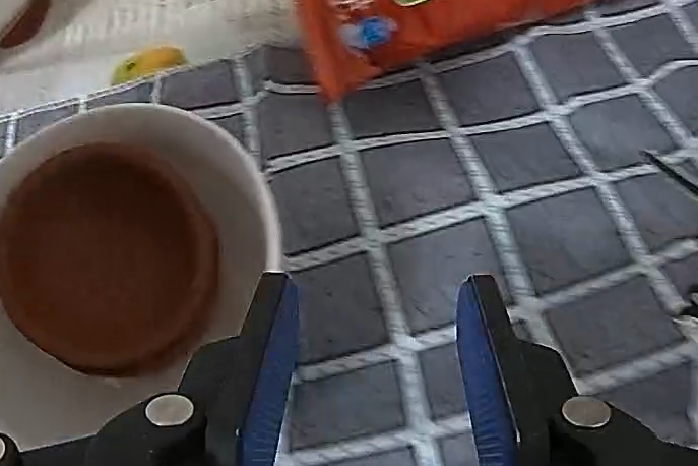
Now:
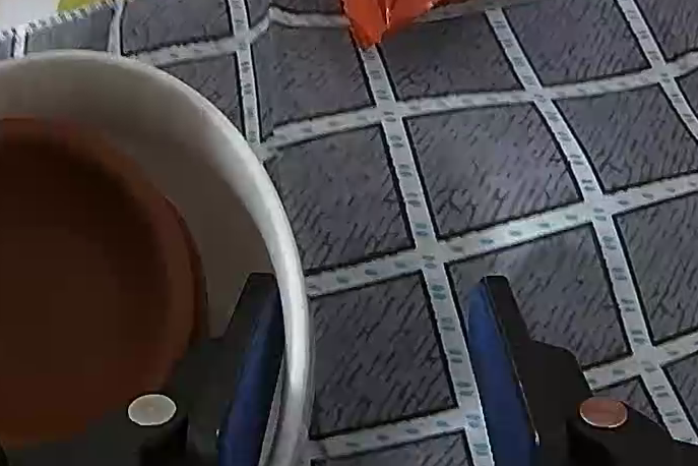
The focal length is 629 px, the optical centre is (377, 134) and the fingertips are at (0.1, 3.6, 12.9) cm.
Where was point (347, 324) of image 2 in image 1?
[317, 288]
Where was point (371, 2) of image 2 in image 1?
[334, 74]
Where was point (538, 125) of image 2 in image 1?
[452, 152]
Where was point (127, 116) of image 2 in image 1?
[174, 144]
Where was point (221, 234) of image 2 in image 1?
[235, 226]
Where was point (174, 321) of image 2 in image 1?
[198, 280]
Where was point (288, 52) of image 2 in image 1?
[278, 110]
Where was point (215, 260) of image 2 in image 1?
[230, 245]
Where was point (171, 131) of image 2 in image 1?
[204, 153]
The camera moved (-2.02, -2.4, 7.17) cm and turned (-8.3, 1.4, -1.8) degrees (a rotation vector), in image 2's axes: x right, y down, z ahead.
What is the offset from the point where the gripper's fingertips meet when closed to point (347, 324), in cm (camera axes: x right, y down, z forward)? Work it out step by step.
In image 1: (317, 288)
Lens distortion: small
With the camera's turn undone = (317, 288) rotated by (8.3, -1.4, 1.8) degrees = (300, 192)
Disparity in y = 192 - 324 = -132 px
Pixels from centre = 192 - 134 = 58 px
Depth = (focal length × move down - pixels from centre × move ahead) / disparity = (629 × (-2.4) - 58 × 7.17) / (-132) = (-1509.6 - 415.86) / (-132) = -1925.46 / (-132) = 14.6 cm
Right of the camera ≈ -0.7 cm
Down from the camera ≈ 4.6 cm
From the fingertips = (right, down, depth) - fingertips = (-0.7, 4.6, 14.6) - (0.1, 3.6, 12.9) = (-0.8, 1.0, 1.7) cm
Between the fingers? maybe
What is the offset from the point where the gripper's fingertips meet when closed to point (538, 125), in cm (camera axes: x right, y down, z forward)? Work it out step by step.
In image 1: (452, 152)
Lens distortion: small
With the camera's turn undone = (452, 152) rotated by (8.3, -1.4, 1.8) degrees = (438, 63)
Disparity in x = 438 - 538 = -100 px
Pixels from centre = 438 - 377 = 61 px
Depth = (focal length × move right - pixels from centre × move ahead) / disparity = (629 × (-2.02) - 61 × 7.17) / (-100) = (-1270.58 - 437.37) / (-100) = -1707.95 / (-100) = 17.1 cm
Right of the camera = (x - centre x) × depth / focal length = (538 - 377) × 17.1 / 629 = 4.4 cm
Down from the camera = (y - centre y) × depth / focal length = (125 - 134) × 17.1 / 629 = -0.2 cm
From the fingertips = (right, down, depth) - fingertips = (4.4, -0.2, 17.1) - (0.1, 3.6, 12.9) = (4.3, -3.8, 4.2) cm
Between the fingers? no
